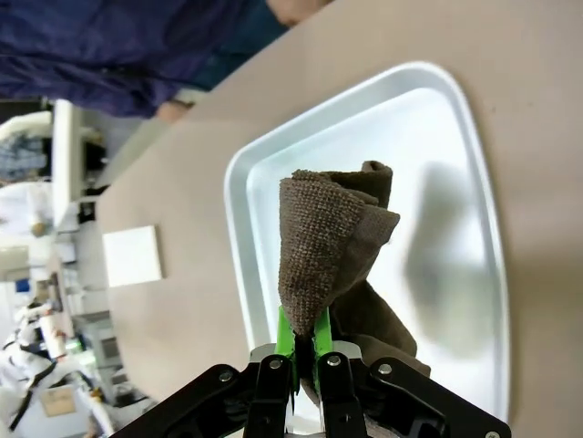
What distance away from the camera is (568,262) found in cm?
17.9

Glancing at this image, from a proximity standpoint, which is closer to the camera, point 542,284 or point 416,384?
point 416,384

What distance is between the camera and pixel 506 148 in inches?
8.40

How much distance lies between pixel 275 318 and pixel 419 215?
216 millimetres

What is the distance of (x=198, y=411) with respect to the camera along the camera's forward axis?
8.3cm

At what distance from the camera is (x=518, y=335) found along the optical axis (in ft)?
0.70

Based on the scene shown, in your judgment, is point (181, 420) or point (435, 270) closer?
point (181, 420)

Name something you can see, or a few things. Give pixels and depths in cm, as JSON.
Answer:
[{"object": "cloth", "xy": [323, 237], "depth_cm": 11.1}, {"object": "tray", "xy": [437, 119], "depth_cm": 25.8}]

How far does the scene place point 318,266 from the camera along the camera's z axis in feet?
0.37

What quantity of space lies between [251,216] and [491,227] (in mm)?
284

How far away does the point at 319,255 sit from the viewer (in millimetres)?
112

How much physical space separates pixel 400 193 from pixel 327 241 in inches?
8.43

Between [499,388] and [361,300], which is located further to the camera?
[499,388]

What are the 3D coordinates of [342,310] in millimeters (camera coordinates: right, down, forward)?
(24, 35, 140)

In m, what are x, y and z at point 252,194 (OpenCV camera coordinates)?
(-0.043, -0.044, 0.423)

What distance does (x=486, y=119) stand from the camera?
22.2cm

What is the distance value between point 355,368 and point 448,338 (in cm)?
22.1

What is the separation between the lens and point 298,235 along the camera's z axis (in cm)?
11.4
